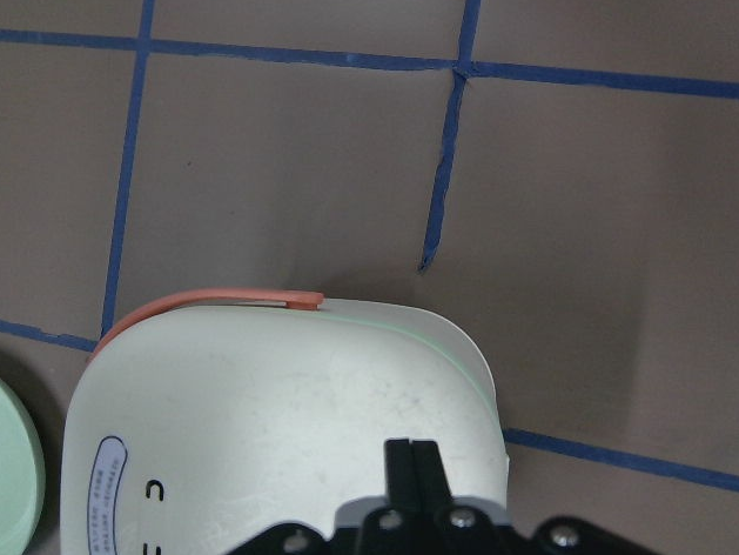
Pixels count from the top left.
camera-to-lid near <286, 429> distance:
20 centimeters
the spot at pixel <181, 31> z-depth:
41 centimeters
the spot at pixel <495, 332> camera distance:
37 centimeters
